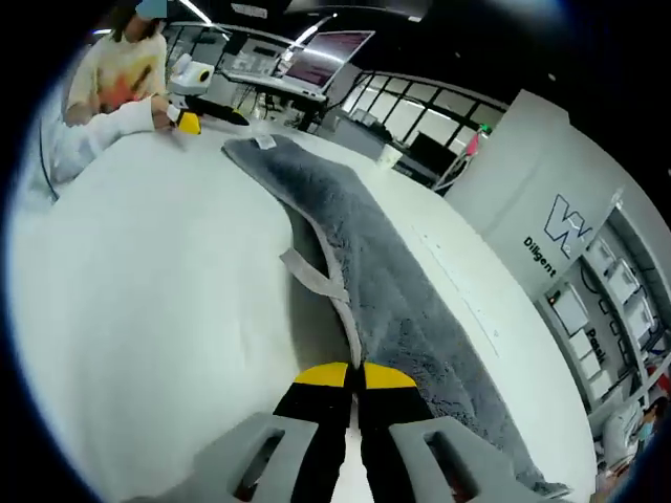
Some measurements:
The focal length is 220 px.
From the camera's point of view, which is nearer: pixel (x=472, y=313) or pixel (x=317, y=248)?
Pixel (x=317, y=248)
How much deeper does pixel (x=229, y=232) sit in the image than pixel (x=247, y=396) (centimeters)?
About 8.1 cm
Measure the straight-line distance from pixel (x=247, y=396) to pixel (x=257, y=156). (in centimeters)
About 33.0 cm
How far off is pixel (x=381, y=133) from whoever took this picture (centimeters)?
About 246.1 cm
